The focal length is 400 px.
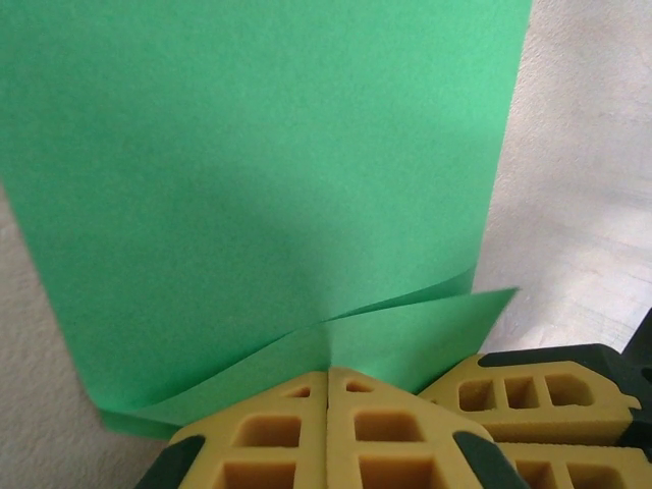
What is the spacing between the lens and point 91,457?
6.3 cm

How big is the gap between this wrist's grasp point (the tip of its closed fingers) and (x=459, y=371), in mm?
52

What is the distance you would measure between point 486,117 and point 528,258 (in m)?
0.071

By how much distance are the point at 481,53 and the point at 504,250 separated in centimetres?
6.8

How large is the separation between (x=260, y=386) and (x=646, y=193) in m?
0.247

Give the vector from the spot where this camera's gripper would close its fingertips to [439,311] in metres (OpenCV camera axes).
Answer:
(0.032, -0.015, 0.018)

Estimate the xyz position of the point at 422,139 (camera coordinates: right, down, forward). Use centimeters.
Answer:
(2.2, -2.2, 8.6)

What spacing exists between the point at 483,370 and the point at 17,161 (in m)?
0.123

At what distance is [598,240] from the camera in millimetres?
195

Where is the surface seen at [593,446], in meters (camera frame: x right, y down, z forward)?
(0.064, 0.048, 0.092)

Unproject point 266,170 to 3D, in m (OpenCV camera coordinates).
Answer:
(-0.009, -0.011, 0.063)

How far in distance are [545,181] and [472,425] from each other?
0.099 meters

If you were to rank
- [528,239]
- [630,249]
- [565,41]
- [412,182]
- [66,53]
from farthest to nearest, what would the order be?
[630,249] > [528,239] > [565,41] > [412,182] > [66,53]

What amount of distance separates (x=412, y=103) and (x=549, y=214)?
0.309ft

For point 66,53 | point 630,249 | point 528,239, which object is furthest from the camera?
point 630,249

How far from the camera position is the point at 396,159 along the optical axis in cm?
8.2

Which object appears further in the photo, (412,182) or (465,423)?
(412,182)

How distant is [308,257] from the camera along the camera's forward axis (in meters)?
0.075

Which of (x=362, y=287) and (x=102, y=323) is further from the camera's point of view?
(x=362, y=287)

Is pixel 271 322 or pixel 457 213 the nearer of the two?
pixel 271 322

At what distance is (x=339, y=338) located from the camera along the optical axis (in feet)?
0.291

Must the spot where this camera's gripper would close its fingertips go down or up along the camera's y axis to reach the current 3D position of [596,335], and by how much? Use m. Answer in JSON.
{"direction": "down", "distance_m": 0.030}

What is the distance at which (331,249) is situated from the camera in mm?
79

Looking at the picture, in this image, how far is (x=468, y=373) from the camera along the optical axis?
122mm

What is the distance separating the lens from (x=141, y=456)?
0.226 feet

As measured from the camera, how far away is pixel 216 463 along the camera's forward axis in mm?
57

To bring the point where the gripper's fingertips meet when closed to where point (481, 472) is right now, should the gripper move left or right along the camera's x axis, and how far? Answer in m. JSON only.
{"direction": "right", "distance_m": 0.021}
